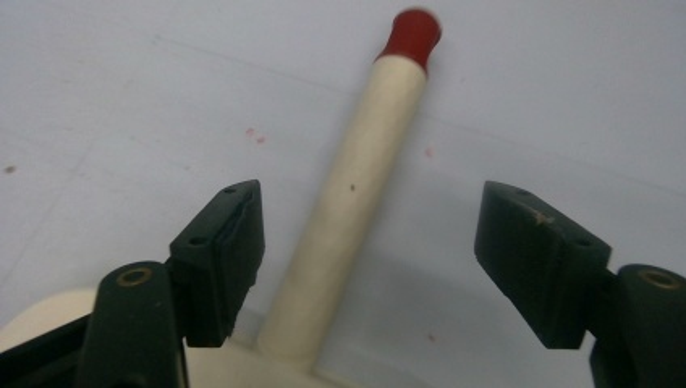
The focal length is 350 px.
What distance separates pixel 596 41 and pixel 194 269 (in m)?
0.23

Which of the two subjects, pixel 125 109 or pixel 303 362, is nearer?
pixel 303 362

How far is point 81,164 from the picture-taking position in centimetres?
15.3

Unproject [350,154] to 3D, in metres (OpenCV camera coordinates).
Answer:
(0.003, -0.016, 0.145)

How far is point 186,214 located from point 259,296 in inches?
1.85

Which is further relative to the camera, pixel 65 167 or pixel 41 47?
pixel 41 47

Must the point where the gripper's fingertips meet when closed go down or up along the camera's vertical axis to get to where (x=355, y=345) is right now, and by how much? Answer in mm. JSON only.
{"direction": "down", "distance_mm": 51}

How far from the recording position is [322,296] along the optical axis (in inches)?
5.05

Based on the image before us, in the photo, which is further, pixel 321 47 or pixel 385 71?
pixel 321 47

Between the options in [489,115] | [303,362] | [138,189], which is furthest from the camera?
[489,115]

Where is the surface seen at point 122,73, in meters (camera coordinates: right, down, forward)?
(-0.107, -0.059, 0.170)

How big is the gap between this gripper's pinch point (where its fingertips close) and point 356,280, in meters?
0.04

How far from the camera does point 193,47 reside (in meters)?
0.18

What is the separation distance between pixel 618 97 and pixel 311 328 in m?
0.19

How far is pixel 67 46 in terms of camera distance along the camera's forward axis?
0.572 ft

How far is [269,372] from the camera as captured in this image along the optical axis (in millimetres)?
108

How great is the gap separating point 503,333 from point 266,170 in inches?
4.67

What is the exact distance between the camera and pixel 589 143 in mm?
169

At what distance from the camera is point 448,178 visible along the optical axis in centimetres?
15.9

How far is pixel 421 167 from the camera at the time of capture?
16.1 centimetres

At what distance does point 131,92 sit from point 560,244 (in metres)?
0.18

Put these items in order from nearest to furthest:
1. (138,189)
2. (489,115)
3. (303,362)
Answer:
(303,362) → (138,189) → (489,115)

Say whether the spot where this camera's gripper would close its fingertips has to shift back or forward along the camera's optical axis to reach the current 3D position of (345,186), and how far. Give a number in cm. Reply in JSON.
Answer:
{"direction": "forward", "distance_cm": 2.8}

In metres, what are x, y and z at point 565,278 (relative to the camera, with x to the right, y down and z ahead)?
(0.043, 0.017, 0.068)

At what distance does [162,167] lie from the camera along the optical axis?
154 millimetres

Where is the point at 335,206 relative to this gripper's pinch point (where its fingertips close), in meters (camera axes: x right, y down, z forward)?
(-0.011, -0.002, 0.025)
